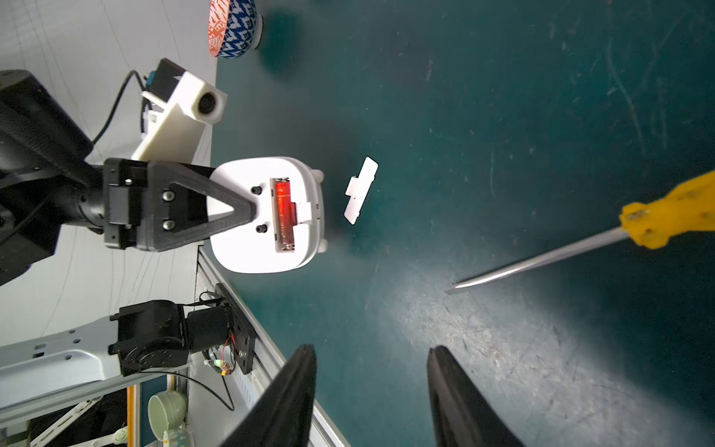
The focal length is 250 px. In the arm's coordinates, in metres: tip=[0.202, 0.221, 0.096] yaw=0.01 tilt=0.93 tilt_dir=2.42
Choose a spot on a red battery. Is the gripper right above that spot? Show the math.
Red battery: at (284, 205)
Going straight down, the gripper lands at: (465, 317)
Gap right in the image ~ -0.116 m
Gap up in the image ~ 0.071 m
Image right, in the arm's axes = (cos(yaw), sin(yaw)) = (cos(0.01), sin(0.01)) = (1.000, 0.010)
Image up, in the arm's axes = (-sin(yaw), cos(yaw)) = (-0.010, 1.000)
Move = gap right * image right + gap up * image up = -0.116 * (1.000, 0.010) + 0.071 * (-0.010, 1.000) = (-0.117, 0.070) m
Target = tip + move = (0.202, 0.221) + (-0.117, 0.070) = (0.085, 0.291) m
Length of the move = sqrt((-0.117)**2 + 0.070**2) = 0.136 m
Lined up (within 0.02 m)? 0.136 >= 0.02, so no
